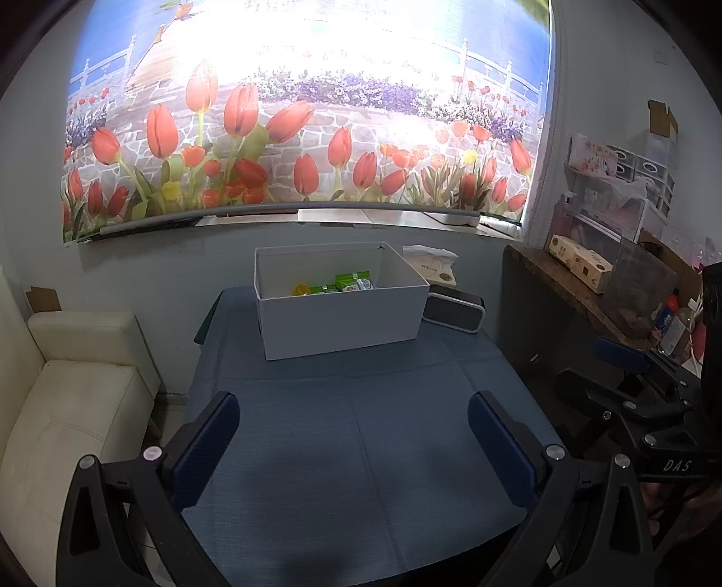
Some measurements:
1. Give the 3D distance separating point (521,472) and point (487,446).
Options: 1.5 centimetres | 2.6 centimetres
2.6 centimetres
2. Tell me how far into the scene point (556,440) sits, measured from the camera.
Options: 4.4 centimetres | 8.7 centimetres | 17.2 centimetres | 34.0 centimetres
34.0 centimetres
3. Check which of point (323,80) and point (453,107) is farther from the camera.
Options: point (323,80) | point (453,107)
point (453,107)
